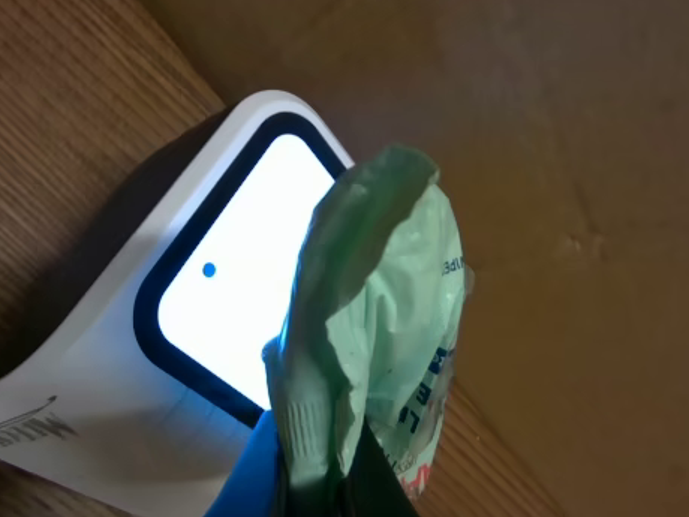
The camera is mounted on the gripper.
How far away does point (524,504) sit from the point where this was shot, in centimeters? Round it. 34 cm or so.
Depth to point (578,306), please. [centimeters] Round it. Somewhere near 25 cm.
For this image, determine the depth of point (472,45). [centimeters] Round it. It's about 19 cm away.
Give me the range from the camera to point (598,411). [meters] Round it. It's 0.29 m away.
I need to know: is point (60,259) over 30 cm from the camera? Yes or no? No.
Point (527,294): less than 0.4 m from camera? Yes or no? Yes.
